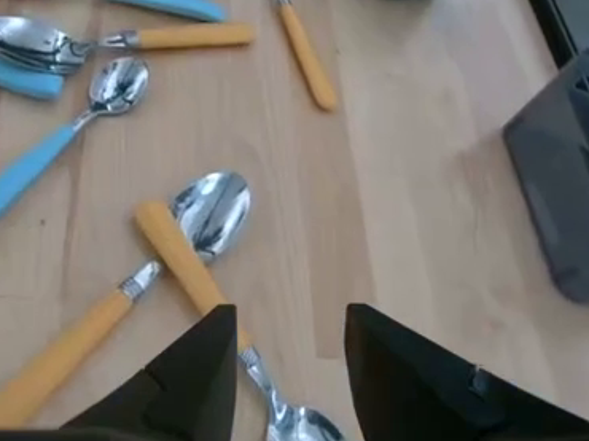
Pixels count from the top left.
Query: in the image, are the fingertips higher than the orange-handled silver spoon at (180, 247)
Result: No.
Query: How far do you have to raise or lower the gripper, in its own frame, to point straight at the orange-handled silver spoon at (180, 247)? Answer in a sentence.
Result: The gripper's vertical error to the orange-handled silver spoon at (180, 247), expressed in its own frame, is 0.047 metres down.
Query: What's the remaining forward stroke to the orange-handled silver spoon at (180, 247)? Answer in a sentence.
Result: For the fingertips to be even with the orange-handled silver spoon at (180, 247), the arm must advance 0.157 metres.
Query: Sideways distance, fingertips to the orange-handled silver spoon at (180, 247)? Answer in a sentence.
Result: The left-right offset of the orange-handled silver spoon at (180, 247) with respect to the end effector is 0.043 metres to the left.
